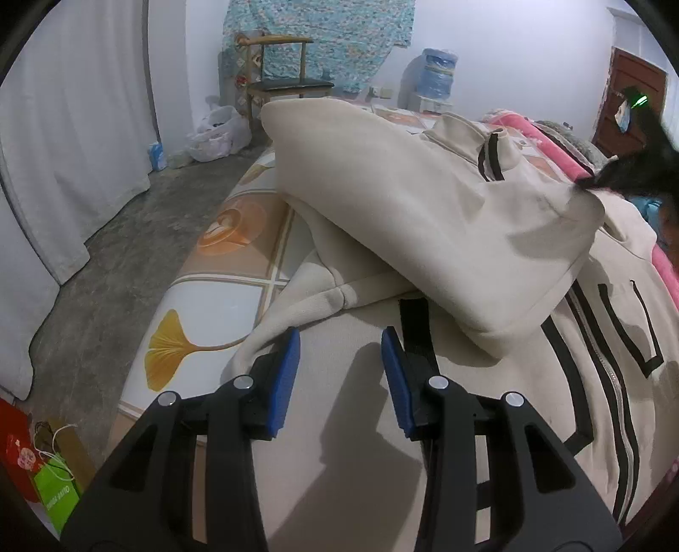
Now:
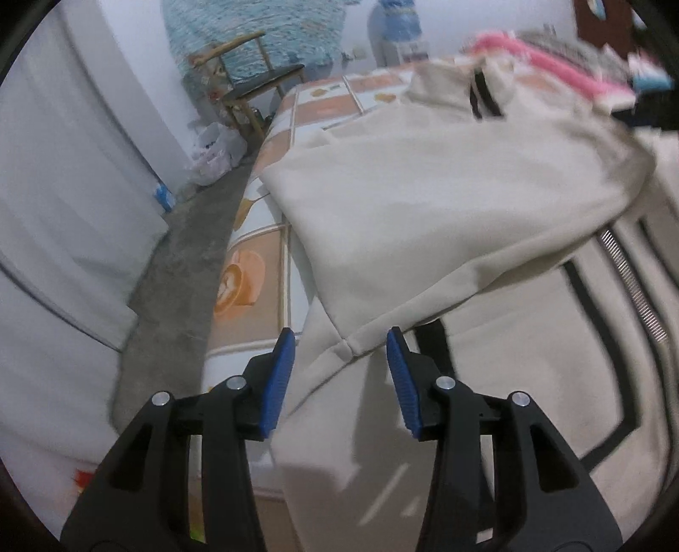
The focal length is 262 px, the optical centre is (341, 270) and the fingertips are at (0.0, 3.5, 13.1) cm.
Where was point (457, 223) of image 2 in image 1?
[438, 238]
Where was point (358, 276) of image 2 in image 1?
[359, 242]
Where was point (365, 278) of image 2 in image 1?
[365, 246]
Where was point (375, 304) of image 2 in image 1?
[372, 265]
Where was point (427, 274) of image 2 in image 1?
[414, 264]
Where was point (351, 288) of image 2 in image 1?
[352, 247]
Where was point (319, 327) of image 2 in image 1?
[314, 272]
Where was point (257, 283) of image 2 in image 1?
[255, 229]
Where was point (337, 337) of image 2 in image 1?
[332, 283]
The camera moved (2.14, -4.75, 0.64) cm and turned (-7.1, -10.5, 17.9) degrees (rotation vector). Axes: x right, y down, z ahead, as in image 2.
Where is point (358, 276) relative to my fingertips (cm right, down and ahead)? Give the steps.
Match in image 1: (359, 242)
Lens distortion: small
Without the rotation = (359, 242) rotated by (7.1, 10.5, -17.9) degrees = (393, 196)
Shift in y = 196 - 276 = -80 px
Pixels from centre = 196 - 270 = -74 px
Depth = (focal length * move down - pixels from centre * move ahead) / shift = (262 * (-4.75) - (-74) * 0.64) / (-80) = (-1244.5 - (-47.36)) / (-80) = -1197.14 / (-80) = 15.0 cm
Right of the camera = (x - centre x) * depth / focal length = (358 - 341) * 15.0 / 262 = 1.0 cm
Down from the camera = (y - centre y) * depth / focal length = (276 - 270) * 15.0 / 262 = 0.3 cm
From the fingertips = (right, down, depth) - fingertips = (1.0, 0.3, 15.0) - (0.0, 3.5, 13.1) = (1.0, -3.2, 1.9) cm
Between the fingers? no
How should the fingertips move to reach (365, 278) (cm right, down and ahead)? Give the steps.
Match in image 1: (365, 246)
Lens distortion: small
Without the rotation = (365, 246) rotated by (7.1, 10.5, -17.9) degrees = (401, 198)
Shift in y = 198 - 278 = -80 px
Pixels from centre = 198 - 270 = -72 px
Depth = (focal length * move down - pixels from centre * move ahead) / shift = (262 * (-4.75) - (-72) * 0.64) / (-80) = (-1244.5 - (-46.08)) / (-80) = -1198.42 / (-80) = 15.0 cm
Right of the camera = (x - centre x) * depth / focal length = (365 - 341) * 15.0 / 262 = 1.4 cm
Down from the camera = (y - centre y) * depth / focal length = (278 - 270) * 15.0 / 262 = 0.5 cm
From the fingertips = (right, down, depth) - fingertips = (1.4, 0.5, 15.0) - (0.0, 3.5, 13.1) = (1.4, -3.0, 1.9) cm
Between the fingers? no
